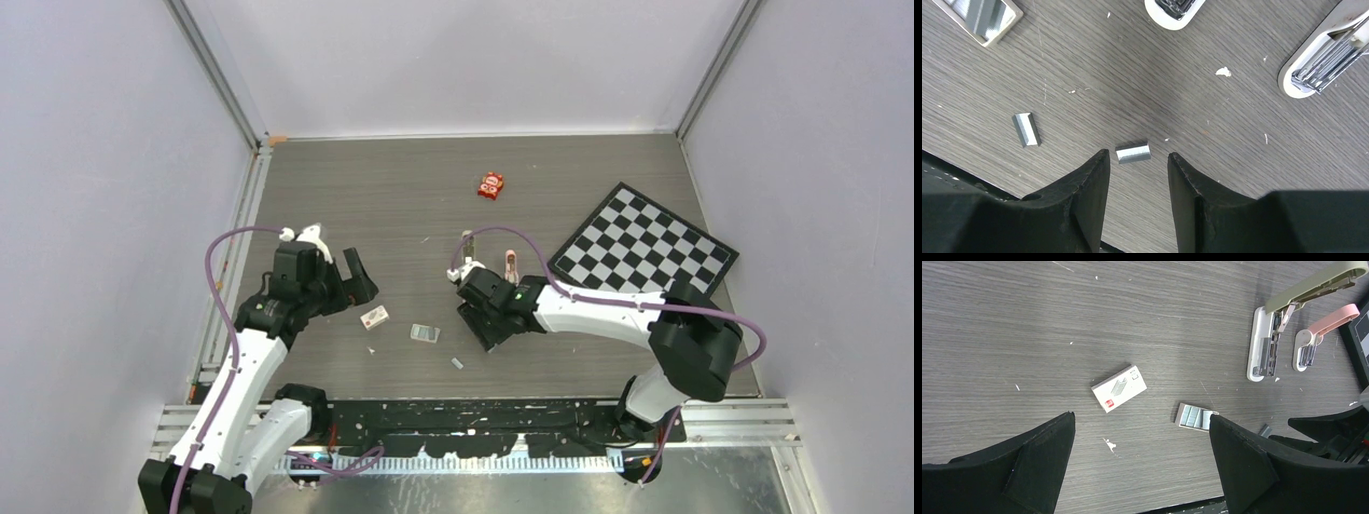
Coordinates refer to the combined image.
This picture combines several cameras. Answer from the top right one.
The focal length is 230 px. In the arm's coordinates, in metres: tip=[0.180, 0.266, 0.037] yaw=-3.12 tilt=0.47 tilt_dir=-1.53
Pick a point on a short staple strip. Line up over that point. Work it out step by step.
Short staple strip: at (1133, 152)
Spot straight below the gripper: (1139, 138)
Error right in the picture ≈ -0.004 m
Error up in the picture ≈ -0.011 m
Picture right, in the arm's axes = (cos(yaw), sin(yaw)) = (cos(-3.12), sin(-3.12)) = (-1.000, -0.022)
Picture up, in the arm's axes = (-sin(yaw), cos(yaw)) = (0.022, -1.000)
Move = error right * picture right + error up * picture up = -0.004 * (-1.000, -0.022) + (-0.011) * (0.022, -1.000) = (0.004, 0.011) m
Goal = tip + move = (0.180, 0.266) + (0.004, 0.011) = (0.184, 0.277) m
Length of the move = sqrt(0.004^2 + 0.011^2) = 0.012 m
Already lined up (within 0.02 m)? 0.012 < 0.02, so yes
